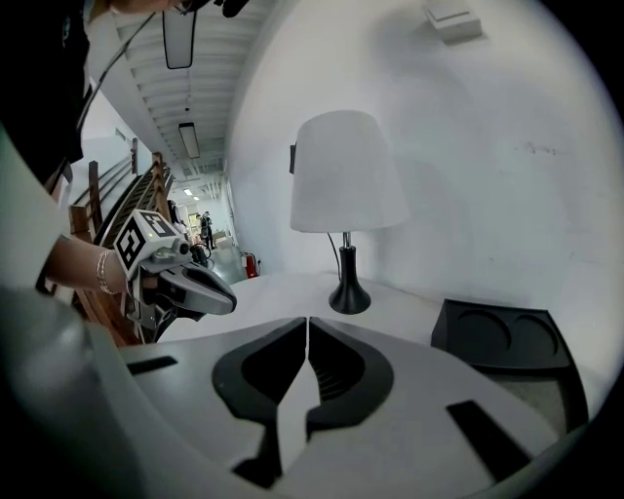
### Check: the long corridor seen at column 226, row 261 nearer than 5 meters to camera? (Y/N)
Y

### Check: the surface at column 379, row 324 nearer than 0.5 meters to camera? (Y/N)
Y

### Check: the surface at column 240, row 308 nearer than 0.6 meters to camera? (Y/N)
Y

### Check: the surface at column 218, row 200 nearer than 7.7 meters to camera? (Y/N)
Y

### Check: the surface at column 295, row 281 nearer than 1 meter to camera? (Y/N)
Y

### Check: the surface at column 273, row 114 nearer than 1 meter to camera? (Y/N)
Y

